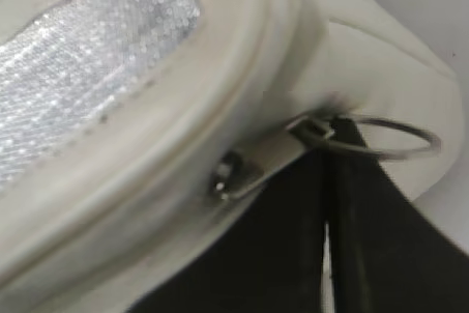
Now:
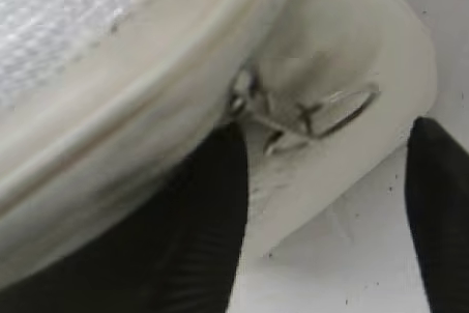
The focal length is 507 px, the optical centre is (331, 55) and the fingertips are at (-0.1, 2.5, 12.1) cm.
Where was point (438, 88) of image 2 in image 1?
[466, 134]
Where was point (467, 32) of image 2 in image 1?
out of view
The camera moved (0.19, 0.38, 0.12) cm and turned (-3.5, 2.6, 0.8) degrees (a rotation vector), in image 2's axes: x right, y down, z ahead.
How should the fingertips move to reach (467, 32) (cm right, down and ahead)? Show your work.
Same point in image 1: out of view, so can't triangulate
Depth by eye ≈ 16.9 cm
Right of the camera = (x − centre x) × depth / focal length = (467 − 331) × 16.9 / 507 = 4.5 cm
Down from the camera = (y − centre y) × depth / focal length = (32 − 55) × 16.9 / 507 = -0.8 cm
Offset = (right, down, depth) − fingertips = (4.5, -0.8, 16.9) − (-0.1, 2.5, 12.1) = (4.6, -3.3, 4.8) cm
Is that point where the fingertips would close? no
